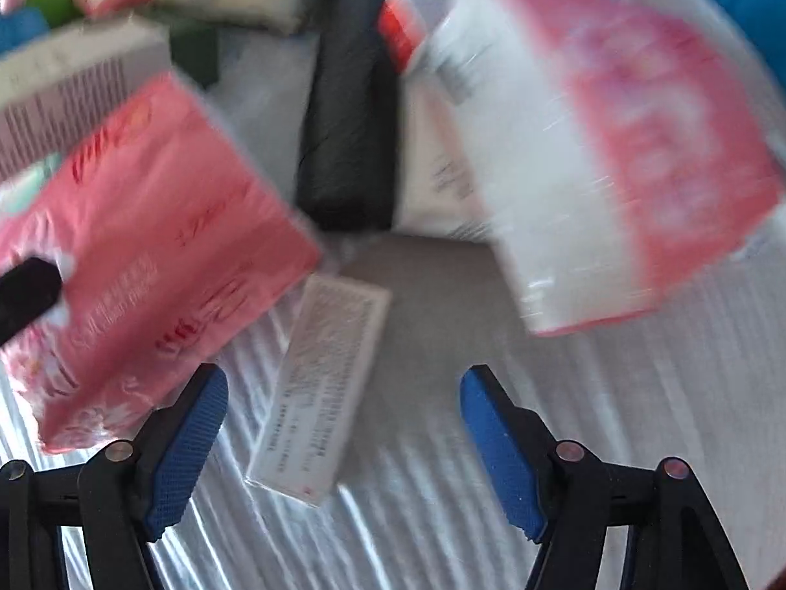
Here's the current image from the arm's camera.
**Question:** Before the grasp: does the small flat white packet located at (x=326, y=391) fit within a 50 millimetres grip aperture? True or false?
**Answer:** true

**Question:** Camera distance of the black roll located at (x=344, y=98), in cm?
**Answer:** 13.4 centimetres

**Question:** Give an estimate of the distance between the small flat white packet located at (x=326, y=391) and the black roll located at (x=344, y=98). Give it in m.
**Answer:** 0.100 metres

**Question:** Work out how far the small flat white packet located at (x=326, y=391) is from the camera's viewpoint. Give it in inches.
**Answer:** 4.9 inches

